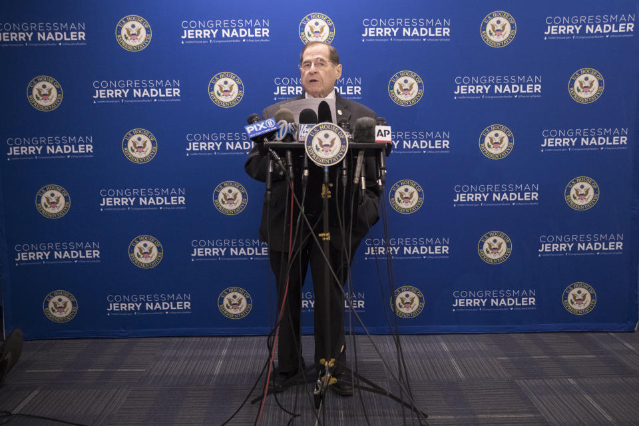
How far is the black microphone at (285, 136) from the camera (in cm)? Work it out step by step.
Edges: (284, 108), (289, 180)
Physical size parallel to the image plane ≈ 26.2 cm
Size in pixels = √((289 − 284)² + (180 − 108)²) = 72 px
Focal length ≈ 450 px
Depth = focal length × physical size / size in pixels = 450 × 26.2 / 72 = 163.8 cm
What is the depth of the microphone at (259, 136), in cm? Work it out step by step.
Edges: (260, 117), (260, 152)
Physical size parallel to the image plane ≈ 12.2 cm
Size in pixels = 152 − 117 = 35 px
Depth = focal length × physical size / size in pixels = 450 × 12.2 / 35 = 156.9 cm
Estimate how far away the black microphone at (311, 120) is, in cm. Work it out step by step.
Edges: (303, 109), (308, 181)
Physical size parallel to the image plane ≈ 26.4 cm
Size in pixels = √((308 − 303)² + (181 − 109)²) = 72 px
Depth = focal length × physical size / size in pixels = 450 × 26.4 / 72 = 165.0 cm
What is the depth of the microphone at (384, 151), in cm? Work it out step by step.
Edges: (378, 117), (383, 191)
Physical size parallel to the image plane ≈ 26.0 cm
Size in pixels = √((383 − 378)² + (191 − 117)²) = 74 px
Depth = focal length × physical size / size in pixels = 450 × 26.0 / 74 = 158.1 cm
